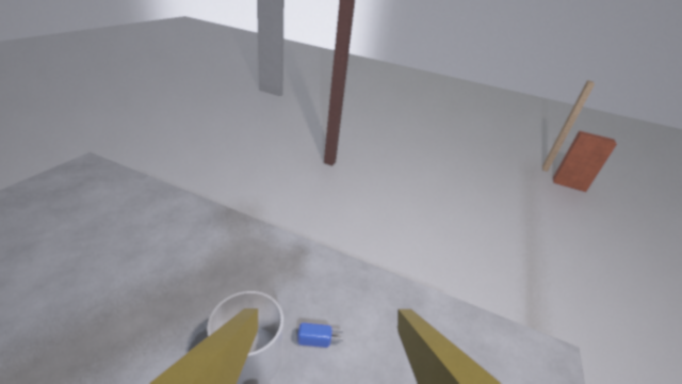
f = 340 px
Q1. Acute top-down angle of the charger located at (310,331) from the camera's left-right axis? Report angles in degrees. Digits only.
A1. 2

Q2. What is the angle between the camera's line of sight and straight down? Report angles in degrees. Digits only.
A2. 55

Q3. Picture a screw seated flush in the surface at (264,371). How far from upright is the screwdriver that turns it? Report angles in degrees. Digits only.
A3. 90

